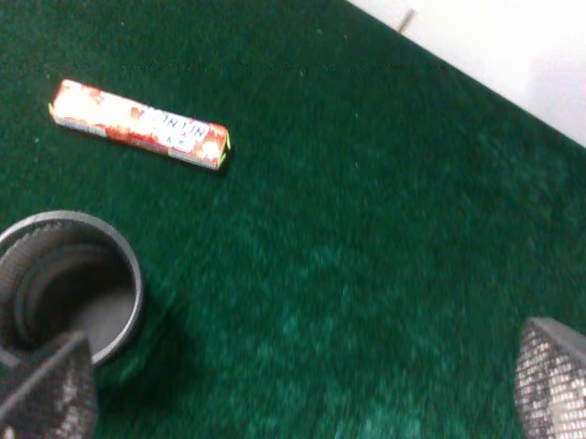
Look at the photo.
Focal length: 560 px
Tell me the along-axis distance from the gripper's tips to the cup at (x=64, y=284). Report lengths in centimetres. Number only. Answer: 25.1
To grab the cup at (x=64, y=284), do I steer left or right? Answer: left
